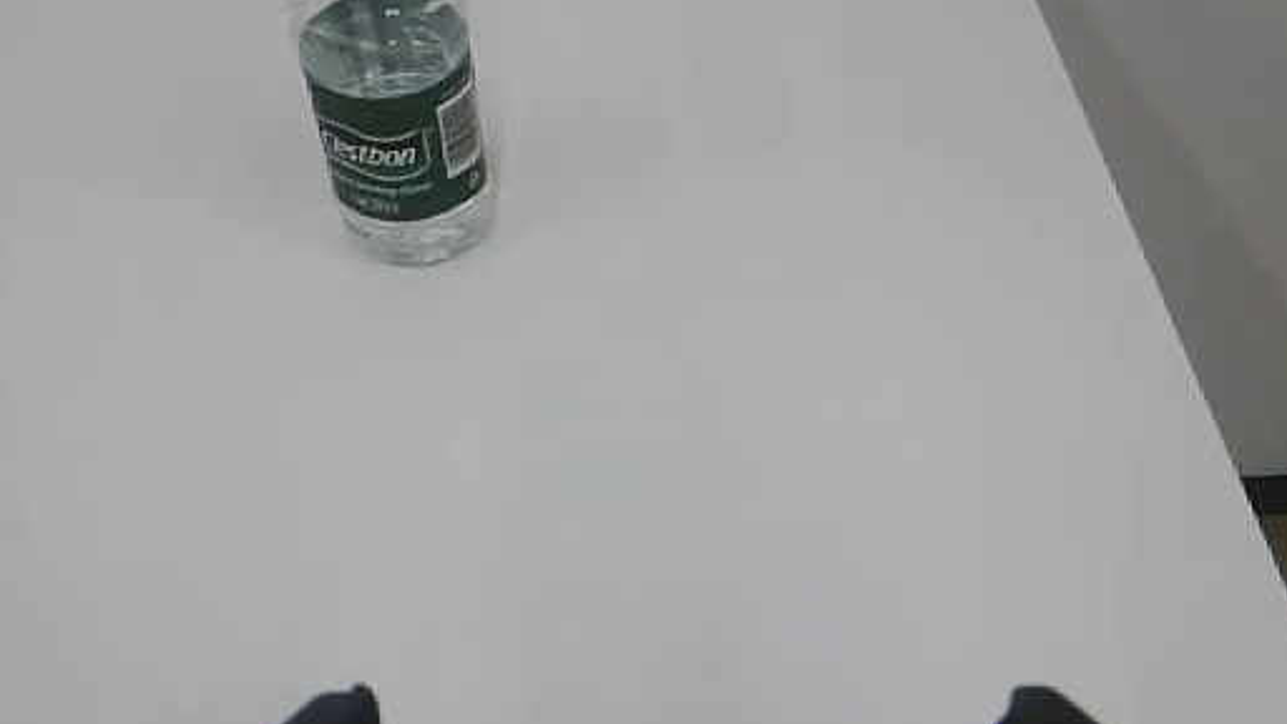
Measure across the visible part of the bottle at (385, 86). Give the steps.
Real size ≈ 5.4 cm
Edges: (310, 98), (473, 73)
Apparent size = √((473 - 310)² + (98 - 73)²) = 165 px
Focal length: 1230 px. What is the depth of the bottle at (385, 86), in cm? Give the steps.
Distance from the camera = focal length · real size / apparent size = 1230 · 5.4 / 165 = 40.3 cm
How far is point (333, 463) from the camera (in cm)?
40.2
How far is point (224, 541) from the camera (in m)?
0.383
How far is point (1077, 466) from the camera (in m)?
0.406
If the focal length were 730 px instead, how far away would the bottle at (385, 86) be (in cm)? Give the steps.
Distance from the camera = focal length · real size / apparent size = 730 · 5.4 / 165 = 23.9 cm
